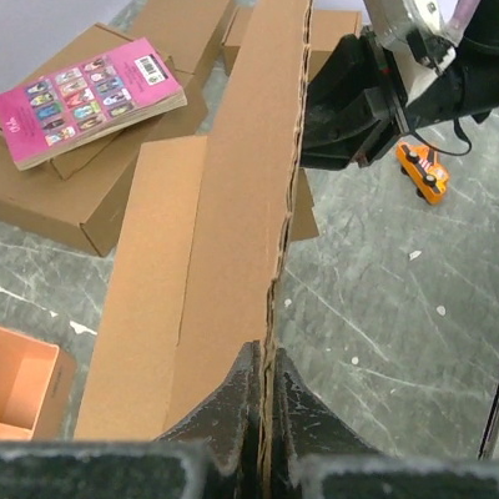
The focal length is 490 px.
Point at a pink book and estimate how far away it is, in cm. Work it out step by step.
Pixel: (50, 116)
Opposite edges: (5, 134), (167, 69)
Apparent span = √((167 - 5)² + (134 - 69)²) = 175 px
Actual span ≈ 19.5 cm
Depth = focal length × actual span / apparent span = 490 × 19.5 / 175 = 54.6 cm
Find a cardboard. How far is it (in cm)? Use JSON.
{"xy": [186, 24], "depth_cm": 70.8}
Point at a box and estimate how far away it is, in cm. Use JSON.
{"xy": [329, 24], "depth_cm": 66.1}
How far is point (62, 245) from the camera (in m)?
0.581
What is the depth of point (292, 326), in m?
0.510
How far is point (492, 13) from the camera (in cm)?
31.8
